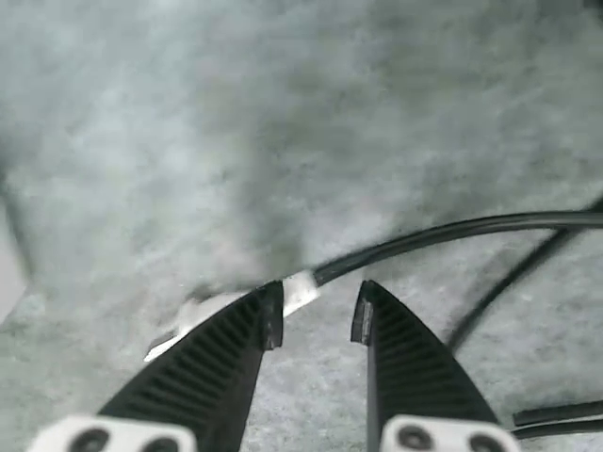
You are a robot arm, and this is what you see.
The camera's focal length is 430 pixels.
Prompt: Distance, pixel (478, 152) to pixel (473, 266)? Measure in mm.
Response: 40 millimetres

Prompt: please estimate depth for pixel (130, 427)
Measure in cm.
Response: 7.2 centimetres

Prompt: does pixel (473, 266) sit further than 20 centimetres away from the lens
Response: no

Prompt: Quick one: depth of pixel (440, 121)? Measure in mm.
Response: 105 millimetres

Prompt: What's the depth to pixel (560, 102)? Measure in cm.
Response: 10.3 centimetres

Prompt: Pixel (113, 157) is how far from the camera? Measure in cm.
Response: 11.0 centimetres

